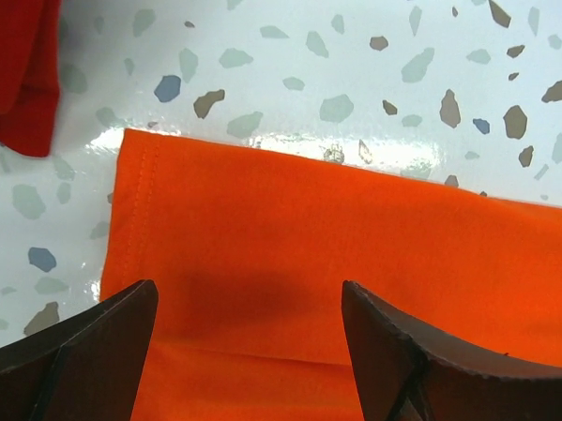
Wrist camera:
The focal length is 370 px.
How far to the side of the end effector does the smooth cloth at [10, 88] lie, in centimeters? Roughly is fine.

Left 9 cm

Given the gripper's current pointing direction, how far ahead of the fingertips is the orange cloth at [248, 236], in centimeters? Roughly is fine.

Roughly 4 cm

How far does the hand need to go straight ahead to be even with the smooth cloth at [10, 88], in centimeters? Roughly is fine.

Roughly 5 cm

